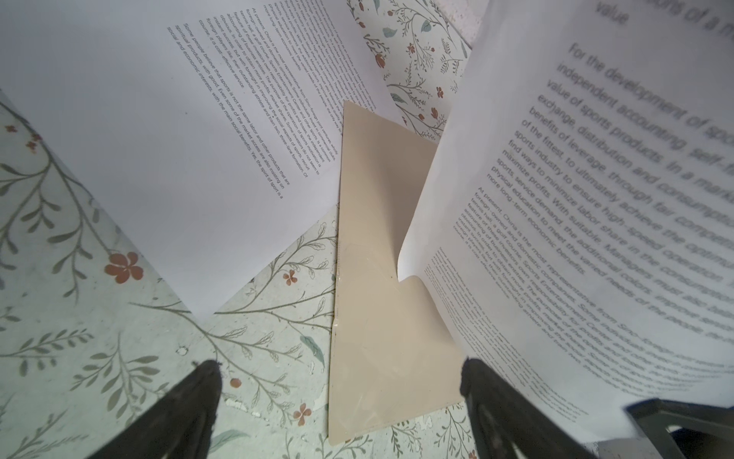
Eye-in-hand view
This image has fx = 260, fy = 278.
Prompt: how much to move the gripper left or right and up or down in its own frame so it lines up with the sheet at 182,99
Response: 0.117 m to the left; 0.082 m up

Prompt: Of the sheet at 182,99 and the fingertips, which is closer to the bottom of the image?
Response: The fingertips

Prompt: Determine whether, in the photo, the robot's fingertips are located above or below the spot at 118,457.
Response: Above

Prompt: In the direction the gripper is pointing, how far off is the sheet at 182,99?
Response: About 0.148 m

